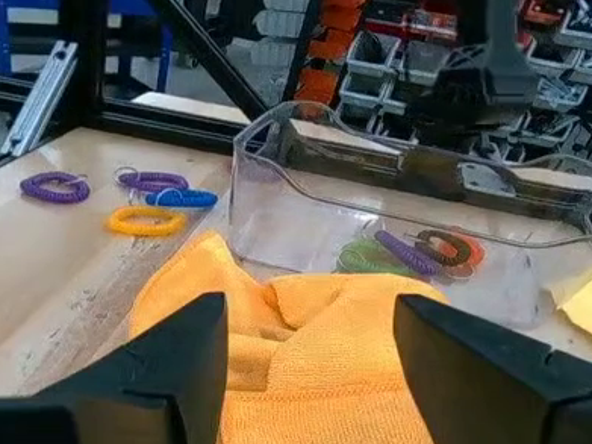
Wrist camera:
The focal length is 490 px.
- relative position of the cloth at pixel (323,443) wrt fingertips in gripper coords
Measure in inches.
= right 0.9 / down 4.8 / forward 3.5
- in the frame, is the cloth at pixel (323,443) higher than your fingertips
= no
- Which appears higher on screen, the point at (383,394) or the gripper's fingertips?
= the gripper's fingertips
